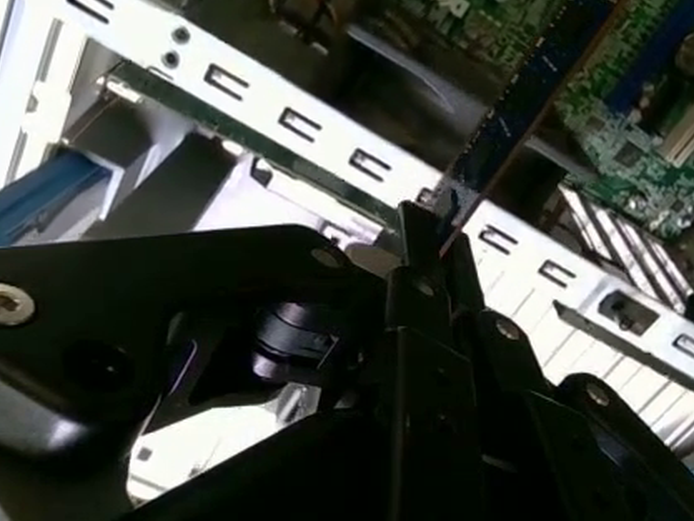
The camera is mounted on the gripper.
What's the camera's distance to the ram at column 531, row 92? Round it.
about 14 cm
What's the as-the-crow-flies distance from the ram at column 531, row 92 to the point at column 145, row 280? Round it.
about 9 cm
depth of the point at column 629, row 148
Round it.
about 33 cm
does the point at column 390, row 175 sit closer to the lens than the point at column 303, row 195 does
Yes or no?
yes
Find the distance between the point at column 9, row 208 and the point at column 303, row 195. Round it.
about 12 cm
